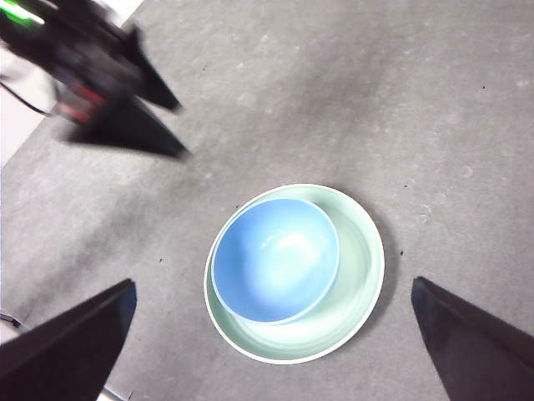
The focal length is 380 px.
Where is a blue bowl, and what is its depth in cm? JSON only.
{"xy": [277, 254], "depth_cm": 44.1}
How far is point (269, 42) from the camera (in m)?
0.670
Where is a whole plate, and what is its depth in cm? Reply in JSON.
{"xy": [306, 338], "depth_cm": 38.2}
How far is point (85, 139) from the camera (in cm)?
29.6
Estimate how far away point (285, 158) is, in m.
0.516
